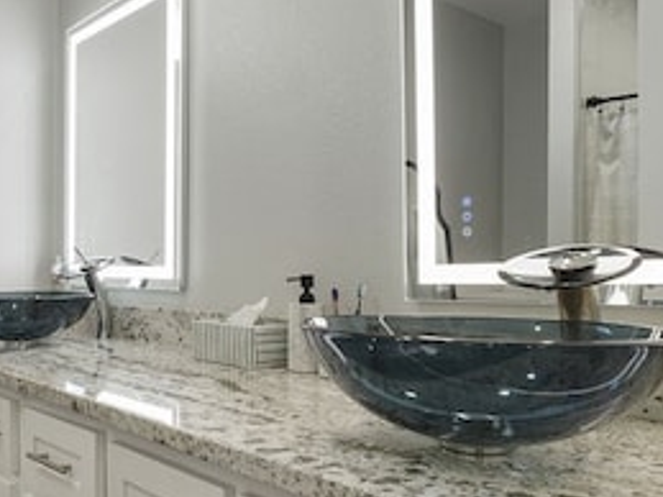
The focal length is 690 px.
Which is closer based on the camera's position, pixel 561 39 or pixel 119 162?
pixel 561 39

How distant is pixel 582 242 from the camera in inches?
48.7

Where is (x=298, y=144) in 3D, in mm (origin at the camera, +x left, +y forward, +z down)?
(91, 1638, -240)

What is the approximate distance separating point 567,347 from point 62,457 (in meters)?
0.88

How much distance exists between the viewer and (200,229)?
1891mm

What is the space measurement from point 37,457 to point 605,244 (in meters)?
1.07

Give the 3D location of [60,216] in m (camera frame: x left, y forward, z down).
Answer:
(1.02, 2.46, -0.12)

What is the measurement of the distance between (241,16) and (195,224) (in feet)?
1.84

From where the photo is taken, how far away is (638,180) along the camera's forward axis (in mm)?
1178

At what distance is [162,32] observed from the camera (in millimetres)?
2048

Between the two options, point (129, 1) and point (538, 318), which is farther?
point (129, 1)

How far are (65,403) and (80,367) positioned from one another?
33cm

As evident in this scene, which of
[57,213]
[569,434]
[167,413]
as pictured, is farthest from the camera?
[57,213]

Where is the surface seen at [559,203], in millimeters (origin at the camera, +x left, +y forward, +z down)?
(-376, 1276, -74)

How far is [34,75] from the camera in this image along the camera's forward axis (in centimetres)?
243

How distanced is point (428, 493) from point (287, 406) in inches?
18.0

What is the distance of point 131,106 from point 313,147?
0.83 meters

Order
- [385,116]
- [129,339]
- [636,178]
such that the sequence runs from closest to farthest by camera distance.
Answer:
[636,178] → [385,116] → [129,339]

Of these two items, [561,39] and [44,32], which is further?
[44,32]

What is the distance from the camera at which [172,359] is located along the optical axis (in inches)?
64.9

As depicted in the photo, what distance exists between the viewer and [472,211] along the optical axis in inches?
53.8

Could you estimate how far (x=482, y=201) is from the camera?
4.45ft

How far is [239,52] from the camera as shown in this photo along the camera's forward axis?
1.79 metres
